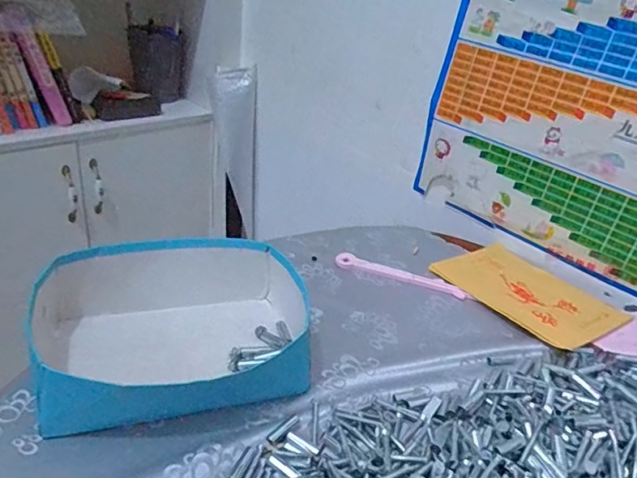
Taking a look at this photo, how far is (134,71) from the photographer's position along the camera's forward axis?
4.476ft

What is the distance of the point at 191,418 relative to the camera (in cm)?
54.3

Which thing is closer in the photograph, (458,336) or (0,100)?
(458,336)

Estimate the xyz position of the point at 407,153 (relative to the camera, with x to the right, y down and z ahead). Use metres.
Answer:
(0.186, -0.179, 1.060)

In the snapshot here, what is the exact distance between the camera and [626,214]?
0.78 m

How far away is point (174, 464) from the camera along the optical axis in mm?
491

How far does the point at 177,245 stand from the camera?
27.35 inches

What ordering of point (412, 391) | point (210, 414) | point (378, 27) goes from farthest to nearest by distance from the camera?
1. point (378, 27)
2. point (412, 391)
3. point (210, 414)

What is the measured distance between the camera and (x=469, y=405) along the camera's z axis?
59.1 centimetres

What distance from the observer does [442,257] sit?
35.12 inches

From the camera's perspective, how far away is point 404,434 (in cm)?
54.3

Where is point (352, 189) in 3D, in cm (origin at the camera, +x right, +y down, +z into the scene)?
(8.4, -12.4, 125.5)

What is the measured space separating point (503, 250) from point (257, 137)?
762mm

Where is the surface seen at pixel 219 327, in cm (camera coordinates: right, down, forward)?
(-13.1, 11.7, 66.9)

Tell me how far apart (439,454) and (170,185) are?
107.1 centimetres

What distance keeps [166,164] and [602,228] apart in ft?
3.34

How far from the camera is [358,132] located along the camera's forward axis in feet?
3.87

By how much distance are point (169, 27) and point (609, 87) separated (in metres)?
1.10

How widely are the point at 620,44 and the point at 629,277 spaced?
1.155 ft

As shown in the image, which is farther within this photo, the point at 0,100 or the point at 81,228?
the point at 81,228

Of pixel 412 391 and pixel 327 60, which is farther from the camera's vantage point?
pixel 327 60

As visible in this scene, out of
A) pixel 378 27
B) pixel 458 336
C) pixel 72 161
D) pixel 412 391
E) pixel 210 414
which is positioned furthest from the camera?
pixel 72 161

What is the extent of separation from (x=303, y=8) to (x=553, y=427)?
3.319ft
